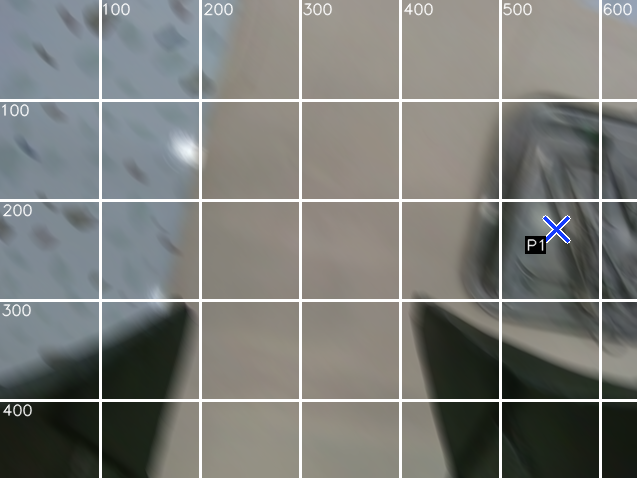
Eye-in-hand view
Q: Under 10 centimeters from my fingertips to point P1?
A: No
